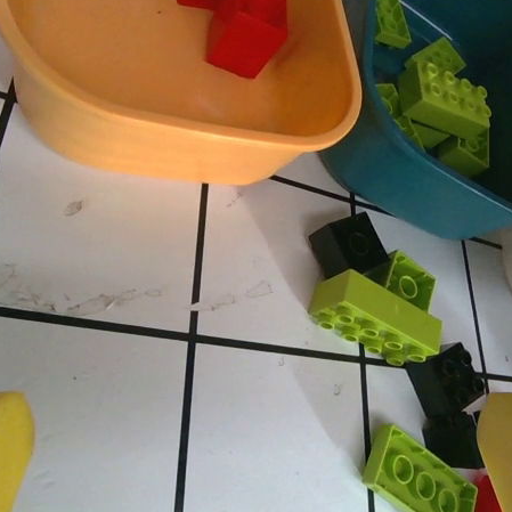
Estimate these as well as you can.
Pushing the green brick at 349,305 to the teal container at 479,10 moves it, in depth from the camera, farther
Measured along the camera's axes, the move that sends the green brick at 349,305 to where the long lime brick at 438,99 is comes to 0.074 m to the right, 0.124 m up and 0.071 m forward.
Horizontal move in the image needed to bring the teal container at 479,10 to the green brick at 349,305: left.
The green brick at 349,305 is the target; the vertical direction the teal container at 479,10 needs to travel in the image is down.
